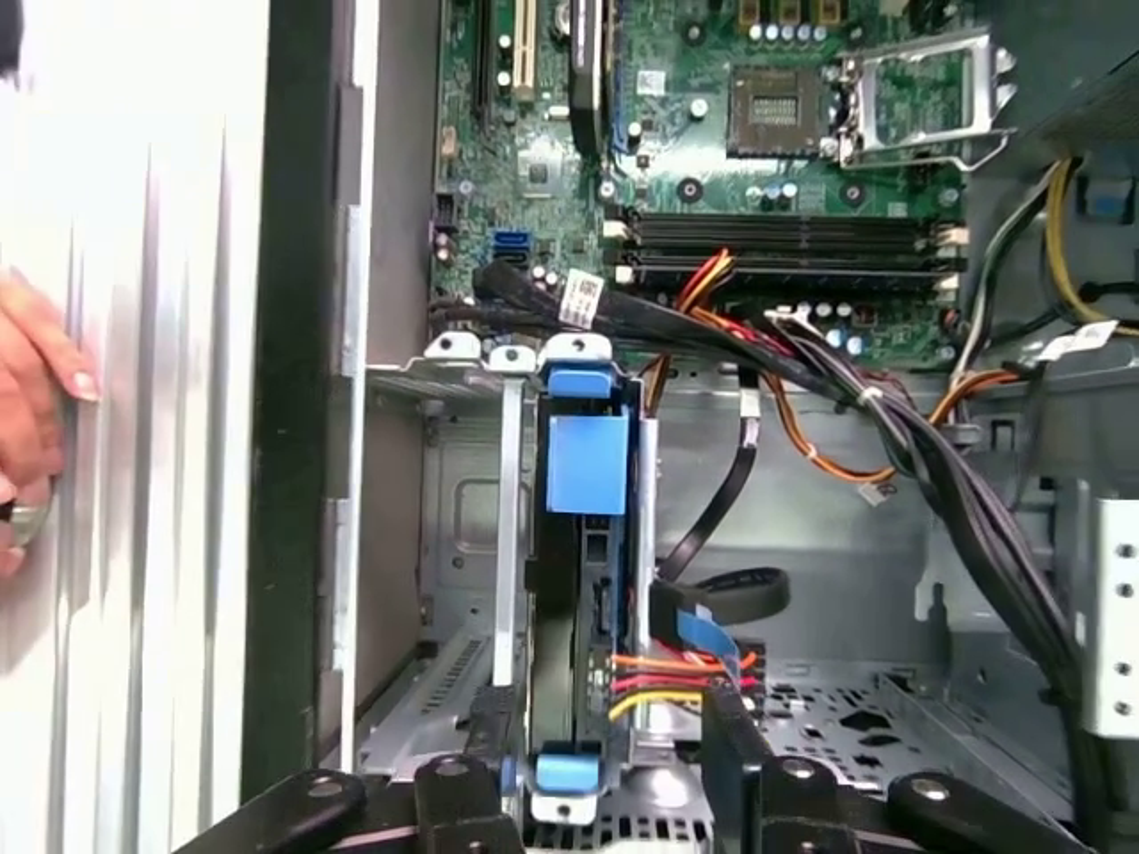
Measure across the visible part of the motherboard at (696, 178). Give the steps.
Actual span ≈ 24.4 cm
Opposite edges: (436, 173), (961, 185)
Span in pixels = sqrt((961 - 436)^2 + (185 - 173)^2) = 525 px
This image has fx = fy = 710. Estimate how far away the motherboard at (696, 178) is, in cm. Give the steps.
Depth = focal length * actual span / span in pixels = 710 * 24.4 / 525 = 33.0 cm
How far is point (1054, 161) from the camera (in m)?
0.310
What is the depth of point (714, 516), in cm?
29.6
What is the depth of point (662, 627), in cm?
19.2
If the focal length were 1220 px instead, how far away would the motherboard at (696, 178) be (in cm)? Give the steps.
Depth = focal length * actual span / span in pixels = 1220 * 24.4 / 525 = 56.7 cm
